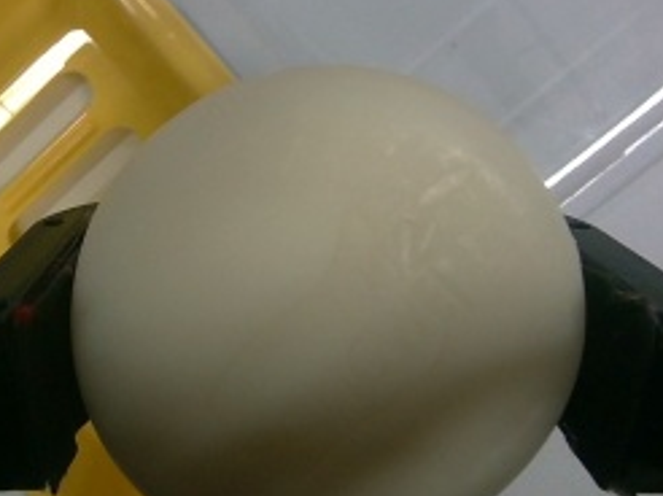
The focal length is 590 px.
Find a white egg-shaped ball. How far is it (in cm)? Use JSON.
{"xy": [327, 314], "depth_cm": 6.7}
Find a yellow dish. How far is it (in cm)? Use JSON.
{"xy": [28, 41], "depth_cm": 13.6}
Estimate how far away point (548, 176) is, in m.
0.147
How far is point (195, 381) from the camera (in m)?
0.070
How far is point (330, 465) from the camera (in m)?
0.070
